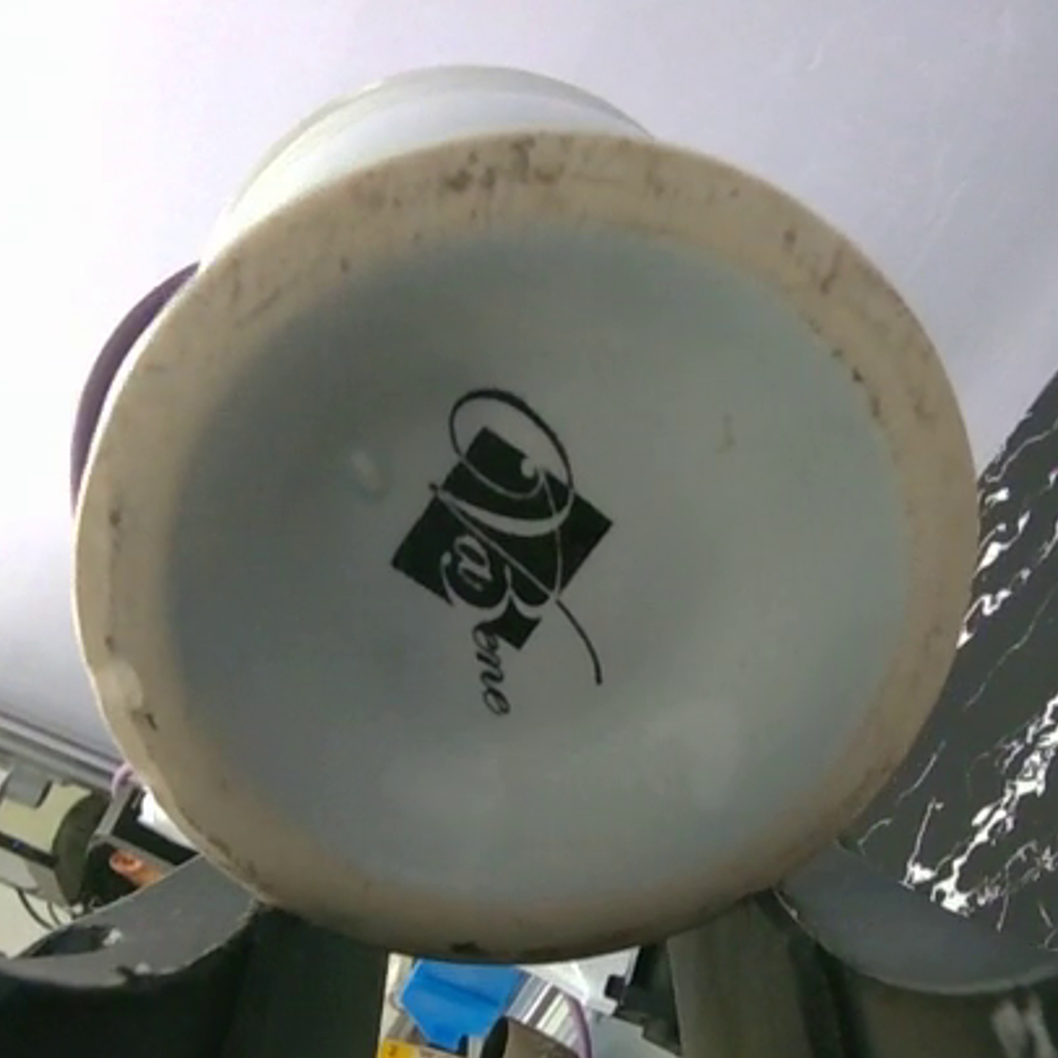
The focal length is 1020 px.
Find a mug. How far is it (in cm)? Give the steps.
Pixel: (525, 535)
Endpoints: (134, 350), (913, 739)
Apparent size = √((913 - 134)² + (739 - 350)²) = 871 px
Physical size ≈ 6.6 cm
Depth = focal length × physical size / apparent size = 1020 × 6.6 / 871 = 7.7 cm
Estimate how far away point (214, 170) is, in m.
0.683
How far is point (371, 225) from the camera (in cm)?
6.4
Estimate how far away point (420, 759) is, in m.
0.083
